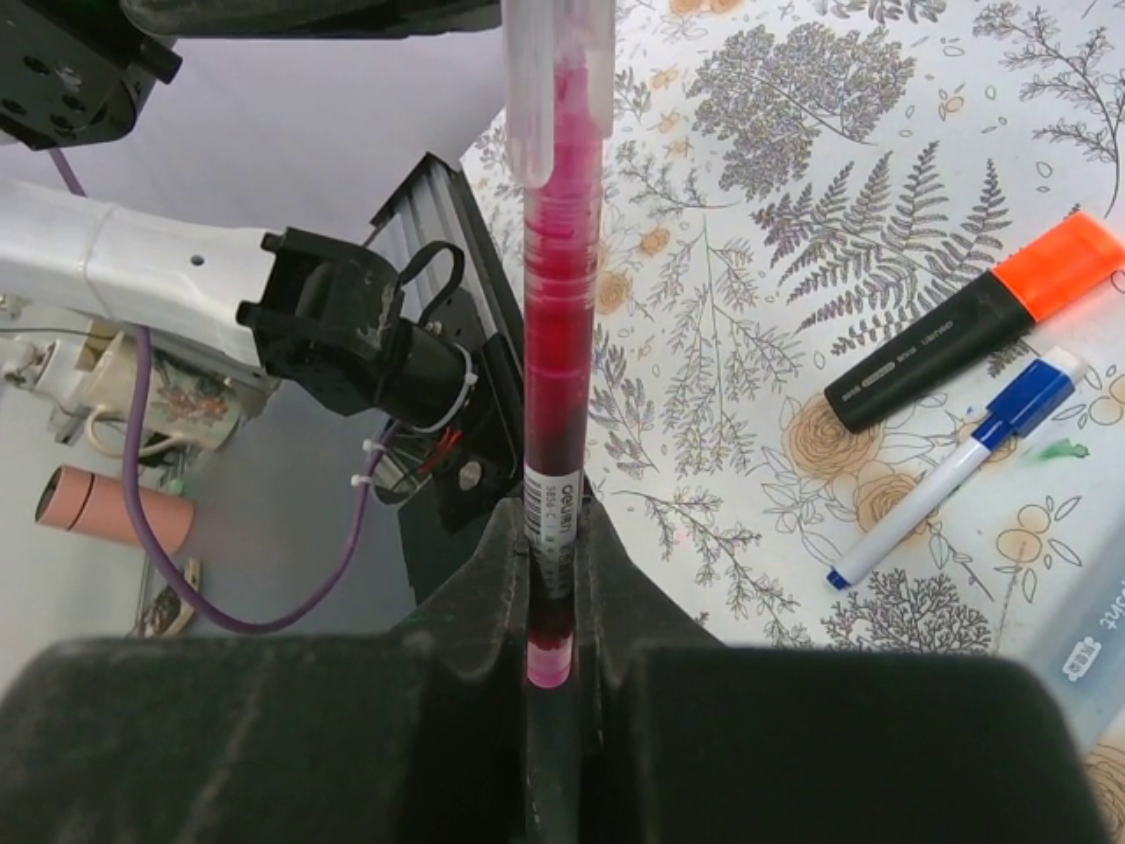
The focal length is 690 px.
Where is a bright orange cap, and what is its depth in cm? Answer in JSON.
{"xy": [1076, 255], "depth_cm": 23.2}
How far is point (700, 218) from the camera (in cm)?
38.5
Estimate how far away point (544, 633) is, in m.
0.121
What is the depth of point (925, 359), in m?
0.254
